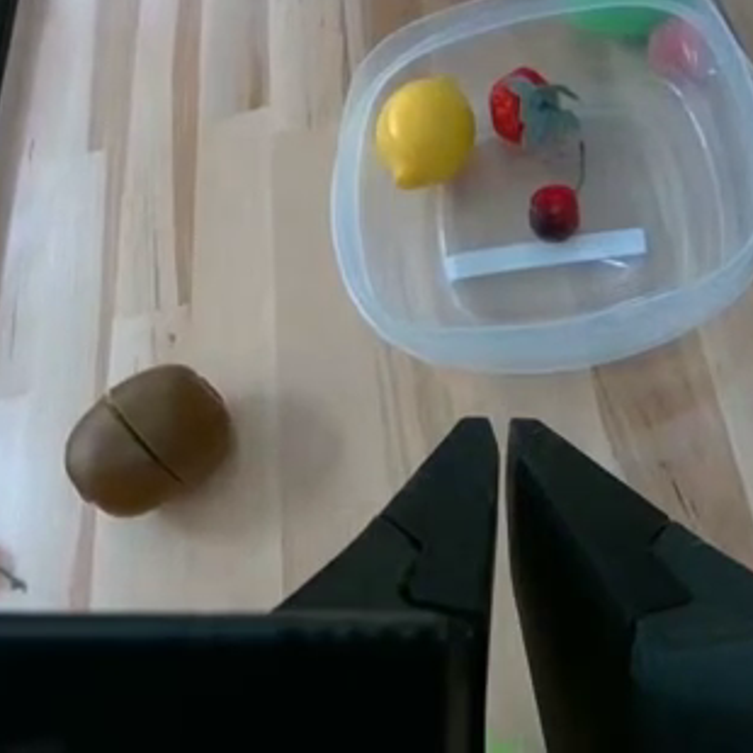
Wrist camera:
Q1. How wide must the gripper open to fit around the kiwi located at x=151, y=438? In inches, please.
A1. About 2.5in.

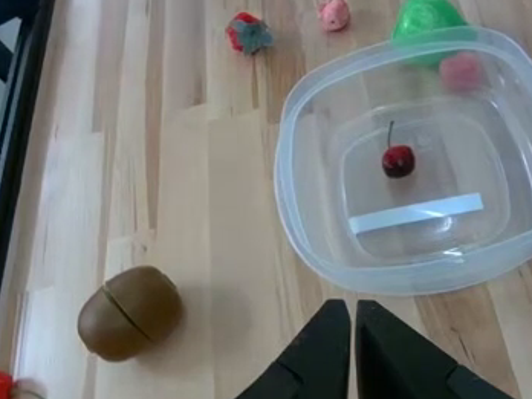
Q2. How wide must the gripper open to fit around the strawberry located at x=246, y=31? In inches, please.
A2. About 1.3in.

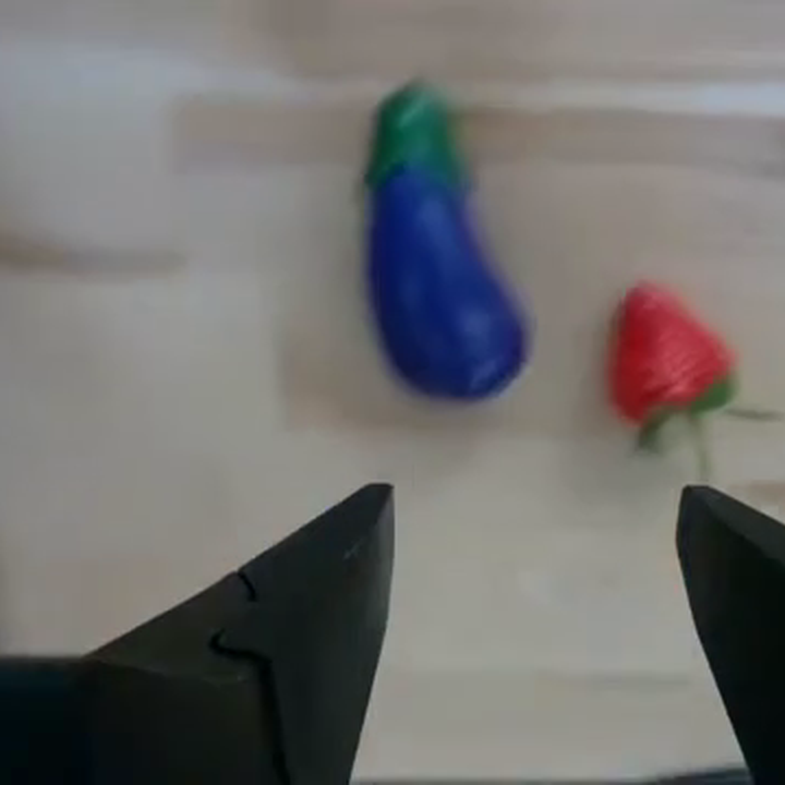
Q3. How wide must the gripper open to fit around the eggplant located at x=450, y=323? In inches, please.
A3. About 1.0in.

